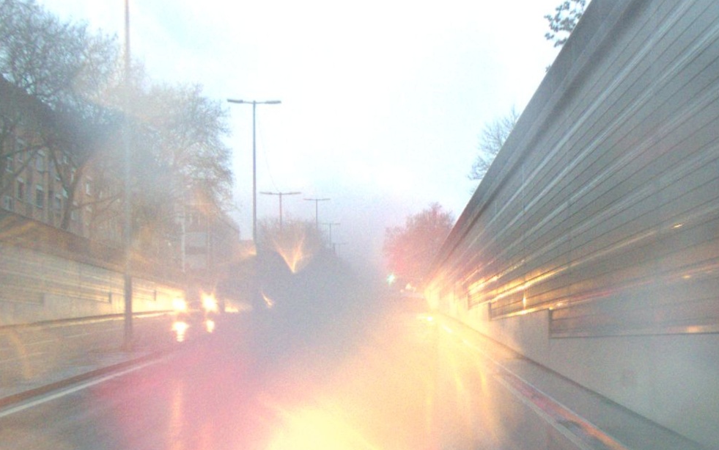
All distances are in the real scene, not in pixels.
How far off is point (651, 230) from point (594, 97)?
3.84 meters

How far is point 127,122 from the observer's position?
79.2 m

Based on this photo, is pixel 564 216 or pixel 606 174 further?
pixel 564 216

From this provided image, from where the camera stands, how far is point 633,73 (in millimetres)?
14036

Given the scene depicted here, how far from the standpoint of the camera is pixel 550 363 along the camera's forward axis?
68.4 feet

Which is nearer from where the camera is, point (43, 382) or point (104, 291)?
point (43, 382)

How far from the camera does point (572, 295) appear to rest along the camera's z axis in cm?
1867

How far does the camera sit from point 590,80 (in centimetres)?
1694

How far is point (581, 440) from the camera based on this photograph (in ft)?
40.7

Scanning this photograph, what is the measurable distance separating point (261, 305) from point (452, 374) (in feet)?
134

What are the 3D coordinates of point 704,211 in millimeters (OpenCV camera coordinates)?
(3196, -125, 10853)

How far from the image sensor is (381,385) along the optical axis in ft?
79.2

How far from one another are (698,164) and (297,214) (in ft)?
184

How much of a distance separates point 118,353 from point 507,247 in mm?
9534

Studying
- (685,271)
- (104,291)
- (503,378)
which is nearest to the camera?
(685,271)

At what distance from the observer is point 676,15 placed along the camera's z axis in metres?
12.2

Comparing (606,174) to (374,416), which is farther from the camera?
(374,416)

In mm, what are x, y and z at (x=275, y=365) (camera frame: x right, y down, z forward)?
(-4564, 7254, 64413)

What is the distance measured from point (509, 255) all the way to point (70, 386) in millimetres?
13281

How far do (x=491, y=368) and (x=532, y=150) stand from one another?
428cm

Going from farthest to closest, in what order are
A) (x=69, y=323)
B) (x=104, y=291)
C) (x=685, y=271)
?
(x=104, y=291) > (x=69, y=323) > (x=685, y=271)

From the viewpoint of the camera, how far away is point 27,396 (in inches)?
618

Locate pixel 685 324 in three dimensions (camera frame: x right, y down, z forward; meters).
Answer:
(3.26, 0.94, 11.70)
